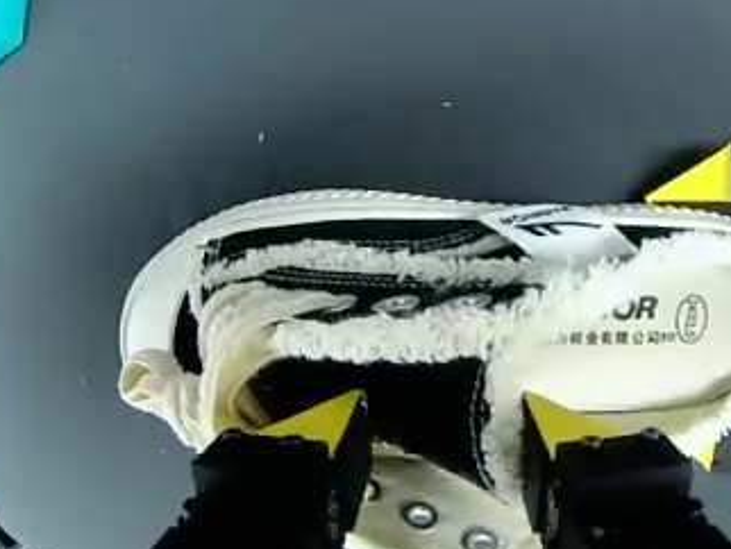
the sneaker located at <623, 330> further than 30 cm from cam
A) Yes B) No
B) No
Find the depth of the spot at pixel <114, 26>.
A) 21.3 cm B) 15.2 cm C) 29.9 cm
A) 21.3 cm
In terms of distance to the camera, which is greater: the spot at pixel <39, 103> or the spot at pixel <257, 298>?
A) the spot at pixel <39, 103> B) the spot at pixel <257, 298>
A) the spot at pixel <39, 103>
